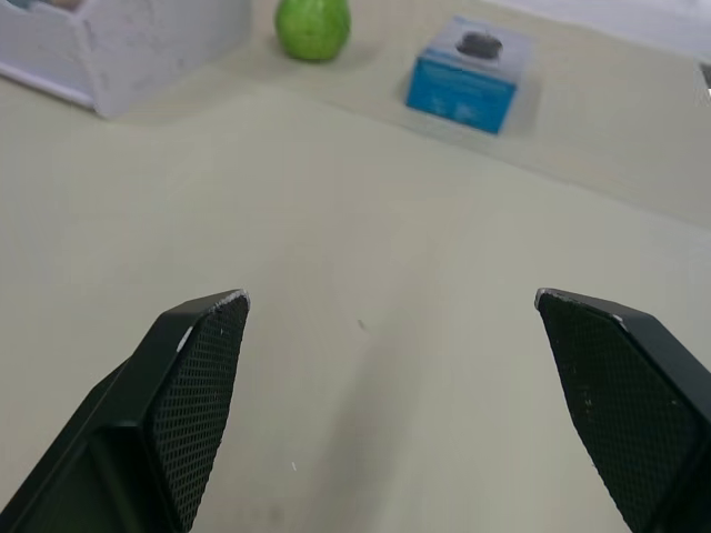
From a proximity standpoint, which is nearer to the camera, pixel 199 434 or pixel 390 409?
pixel 199 434

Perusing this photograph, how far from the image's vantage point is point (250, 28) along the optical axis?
1.389 ft

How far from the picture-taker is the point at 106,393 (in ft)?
0.199

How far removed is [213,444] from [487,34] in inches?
15.87

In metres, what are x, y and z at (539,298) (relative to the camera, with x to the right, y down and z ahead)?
(0.043, 0.008, 0.103)

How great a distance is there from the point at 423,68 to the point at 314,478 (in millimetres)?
305

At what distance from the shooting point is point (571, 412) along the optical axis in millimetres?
88

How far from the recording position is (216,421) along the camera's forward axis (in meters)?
0.080

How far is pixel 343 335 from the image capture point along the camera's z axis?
20.9 centimetres

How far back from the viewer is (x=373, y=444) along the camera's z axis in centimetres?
17.6

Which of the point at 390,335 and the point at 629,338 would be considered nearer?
the point at 629,338

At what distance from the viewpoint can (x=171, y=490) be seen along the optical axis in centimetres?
6.2

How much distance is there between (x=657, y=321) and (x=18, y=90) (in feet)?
1.312

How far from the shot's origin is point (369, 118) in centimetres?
35.2

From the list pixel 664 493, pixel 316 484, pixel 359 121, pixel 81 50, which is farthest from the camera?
pixel 359 121

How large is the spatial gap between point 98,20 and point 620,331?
33.2 cm

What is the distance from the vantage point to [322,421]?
0.180 metres

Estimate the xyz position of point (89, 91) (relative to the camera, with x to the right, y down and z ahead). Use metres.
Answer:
(-0.179, -0.116, 0.291)

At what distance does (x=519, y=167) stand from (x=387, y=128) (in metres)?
0.106

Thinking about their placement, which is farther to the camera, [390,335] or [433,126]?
[433,126]

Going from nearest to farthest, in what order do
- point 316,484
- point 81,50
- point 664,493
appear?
1. point 664,493
2. point 316,484
3. point 81,50

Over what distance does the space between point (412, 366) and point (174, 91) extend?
0.287 meters

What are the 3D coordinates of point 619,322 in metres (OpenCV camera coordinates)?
(0.045, 0.010, 0.074)
